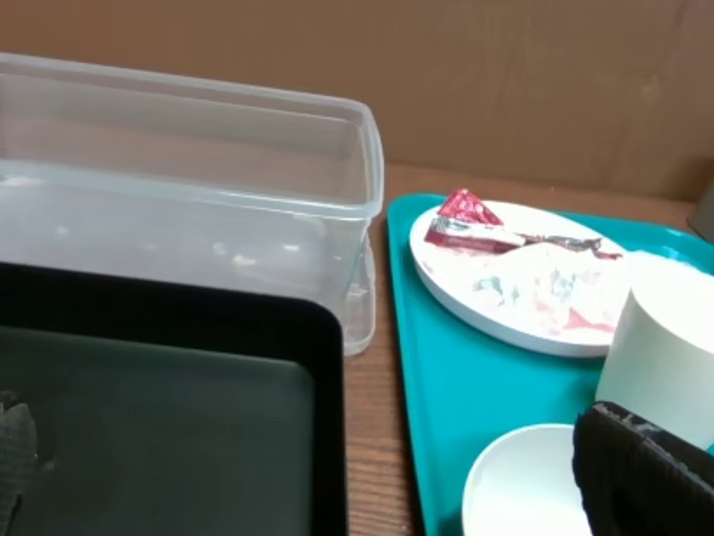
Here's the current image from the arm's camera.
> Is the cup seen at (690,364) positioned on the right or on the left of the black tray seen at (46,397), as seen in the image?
right
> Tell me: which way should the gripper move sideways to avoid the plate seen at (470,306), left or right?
left
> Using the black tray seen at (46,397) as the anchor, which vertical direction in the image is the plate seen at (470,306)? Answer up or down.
up
